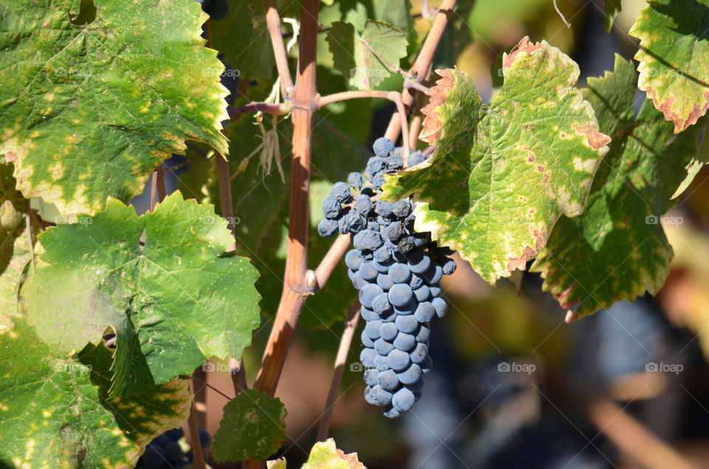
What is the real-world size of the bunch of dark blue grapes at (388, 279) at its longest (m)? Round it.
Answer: 0.15
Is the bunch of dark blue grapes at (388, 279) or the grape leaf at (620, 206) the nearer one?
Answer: bunch of dark blue grapes
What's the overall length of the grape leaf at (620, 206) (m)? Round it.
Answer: 0.15
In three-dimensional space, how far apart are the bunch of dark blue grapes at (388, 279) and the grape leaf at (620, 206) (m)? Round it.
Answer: 0.17
